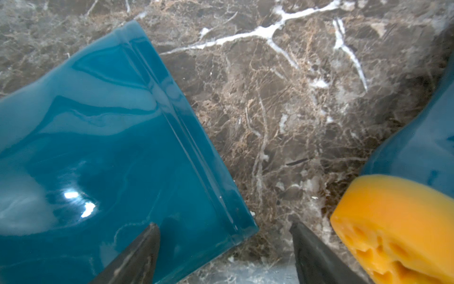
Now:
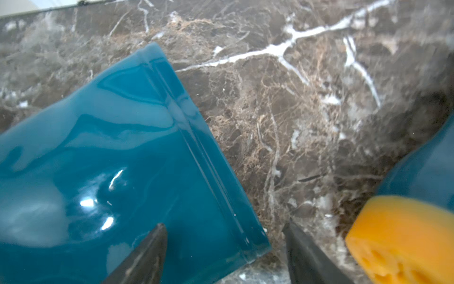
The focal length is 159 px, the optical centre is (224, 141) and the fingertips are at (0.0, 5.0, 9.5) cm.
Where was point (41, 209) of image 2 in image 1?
[18, 197]
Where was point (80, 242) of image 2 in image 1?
[61, 229]
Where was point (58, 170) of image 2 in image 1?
[33, 157]
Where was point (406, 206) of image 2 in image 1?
[388, 184]
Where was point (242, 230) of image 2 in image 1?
[229, 213]
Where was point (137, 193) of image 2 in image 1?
[121, 181]
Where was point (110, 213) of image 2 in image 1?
[94, 200]
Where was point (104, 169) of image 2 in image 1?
[84, 156]
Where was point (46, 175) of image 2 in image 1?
[21, 164]
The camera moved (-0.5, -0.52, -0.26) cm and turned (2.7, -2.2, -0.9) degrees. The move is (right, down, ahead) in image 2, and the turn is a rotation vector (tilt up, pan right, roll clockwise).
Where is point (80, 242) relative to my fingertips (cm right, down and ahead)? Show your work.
Match in image 1: (61, 229)
Lens distortion: small
Corrected for the turn = (61, 229) rotated by (-2.7, 2.2, 0.9) degrees = (68, 233)
Shift in x = 68 - 80 = -12 px
Pixels from centre = 68 - 224 = -156 px
Depth = (focal length * move right - pixels from centre * move ahead) / shift = (159 * (-0.5) - (-156) * (-0.26)) / (-12) = (-79.5 - 40.56) / (-12) = -120.06 / (-12) = 10.0 cm
Right of the camera ≈ -9.2 cm
Down from the camera ≈ 5.9 cm
Offset = (right, down, depth) - fingertips = (-9.2, 5.9, 10.0) - (0.0, 5.0, 9.5) = (-9.2, 0.9, 0.5) cm
Would closing now pinch that exact spot? no
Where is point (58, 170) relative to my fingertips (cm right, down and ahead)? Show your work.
Match in image 1: (33, 157)
Lens distortion: small
Corrected for the turn = (33, 157) rotated by (-2.7, 2.2, 0.9) degrees = (46, 161)
Shift in x = 46 - 58 = -12 px
Pixels from centre = 46 - 224 = -178 px
Depth = (focal length * move right - pixels from centre * move ahead) / shift = (159 * (-0.5) - (-178) * (-0.26)) / (-12) = (-79.5 - 46.28) / (-12) = -125.78 / (-12) = 10.5 cm
Right of the camera ≈ -11.1 cm
Down from the camera ≈ 1.7 cm
Offset = (right, down, depth) - fingertips = (-11.1, 1.7, 10.5) - (0.0, 5.0, 9.5) = (-11.1, -3.3, 1.0) cm
Would closing now pinch that exact spot? no
